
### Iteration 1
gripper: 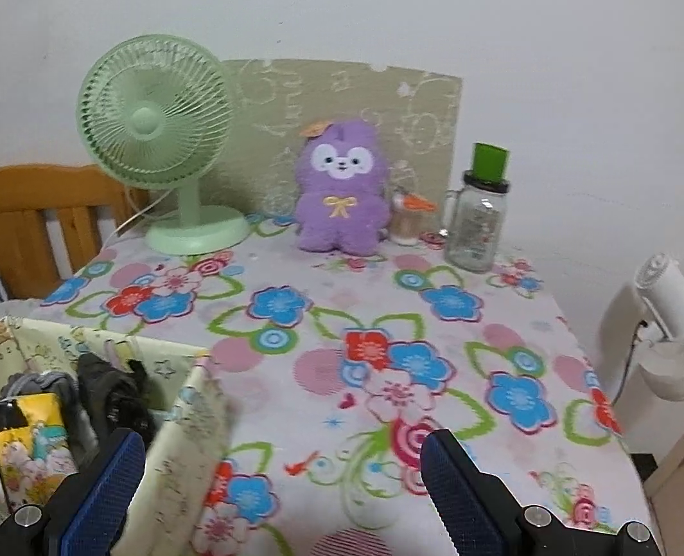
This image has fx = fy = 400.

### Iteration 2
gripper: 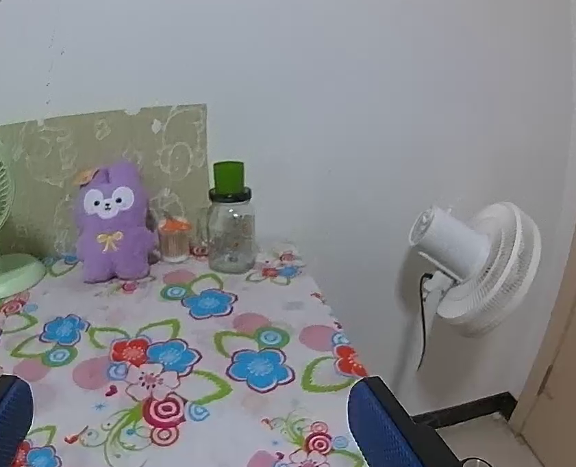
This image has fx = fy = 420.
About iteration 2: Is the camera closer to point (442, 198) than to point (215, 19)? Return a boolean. False
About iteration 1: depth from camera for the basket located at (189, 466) 19.2cm
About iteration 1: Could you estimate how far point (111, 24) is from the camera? 53.4cm
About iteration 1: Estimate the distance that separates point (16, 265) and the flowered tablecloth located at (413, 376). 98.1cm
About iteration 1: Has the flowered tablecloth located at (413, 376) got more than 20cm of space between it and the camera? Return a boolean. True
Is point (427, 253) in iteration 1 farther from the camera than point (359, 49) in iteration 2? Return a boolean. False
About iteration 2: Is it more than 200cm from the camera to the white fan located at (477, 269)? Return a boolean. False
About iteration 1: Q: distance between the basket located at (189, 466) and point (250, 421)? 11.1cm
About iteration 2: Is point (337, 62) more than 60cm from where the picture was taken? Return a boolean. True
